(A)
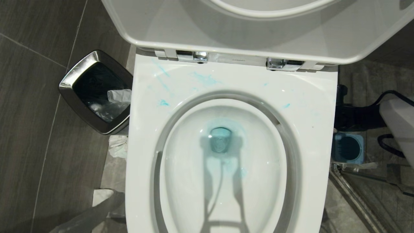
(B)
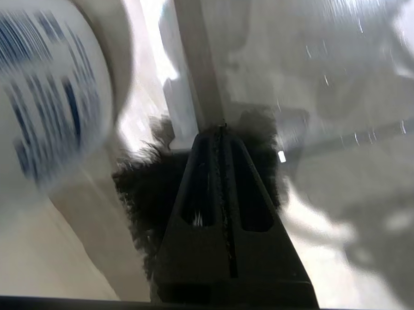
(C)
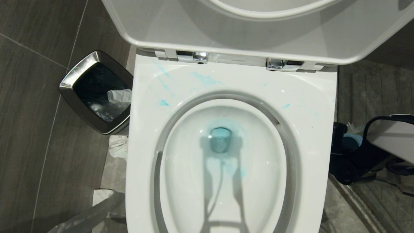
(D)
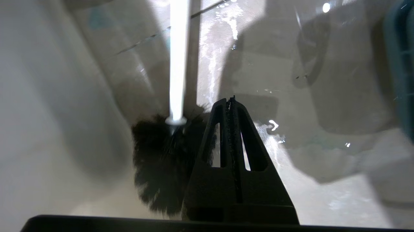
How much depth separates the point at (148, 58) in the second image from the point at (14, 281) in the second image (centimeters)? 5.1 centimeters
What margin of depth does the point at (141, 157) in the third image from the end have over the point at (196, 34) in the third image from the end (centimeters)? 4.2 centimeters
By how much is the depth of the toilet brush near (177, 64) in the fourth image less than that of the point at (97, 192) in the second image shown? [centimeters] 2.9 centimeters
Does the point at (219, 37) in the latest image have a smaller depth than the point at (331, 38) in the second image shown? nope
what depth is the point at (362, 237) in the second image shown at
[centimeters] 19.5 centimeters
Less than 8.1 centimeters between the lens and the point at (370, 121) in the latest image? nope
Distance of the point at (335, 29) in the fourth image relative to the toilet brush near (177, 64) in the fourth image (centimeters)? 13.3 centimeters
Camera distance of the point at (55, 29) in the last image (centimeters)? 20.6 centimeters
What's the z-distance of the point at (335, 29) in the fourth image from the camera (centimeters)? 16.1 centimeters
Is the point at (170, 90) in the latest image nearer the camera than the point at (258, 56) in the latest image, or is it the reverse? the point at (258, 56) in the latest image
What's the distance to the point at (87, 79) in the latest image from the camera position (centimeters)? 22.5 centimeters
